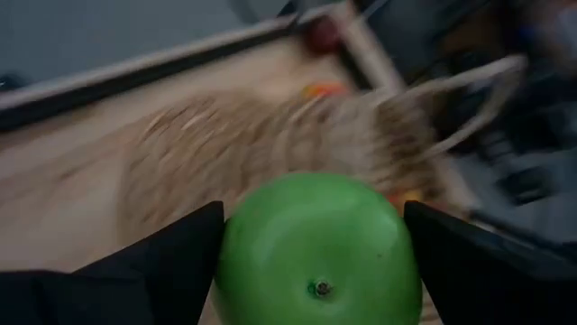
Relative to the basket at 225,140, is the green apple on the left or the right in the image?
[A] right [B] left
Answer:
A
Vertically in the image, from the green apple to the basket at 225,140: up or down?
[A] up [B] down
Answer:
A
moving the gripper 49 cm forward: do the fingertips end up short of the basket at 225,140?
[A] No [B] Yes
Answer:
A
